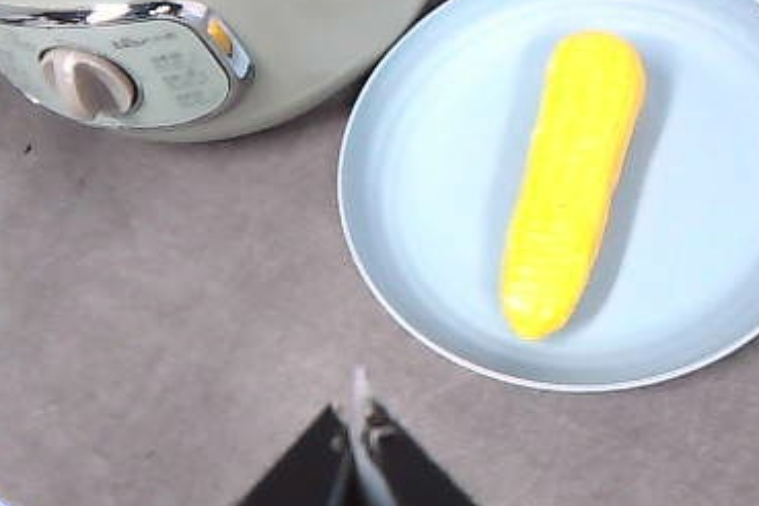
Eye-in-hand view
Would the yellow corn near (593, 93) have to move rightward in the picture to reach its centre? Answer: no
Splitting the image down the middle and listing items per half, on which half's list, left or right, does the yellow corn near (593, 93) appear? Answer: right
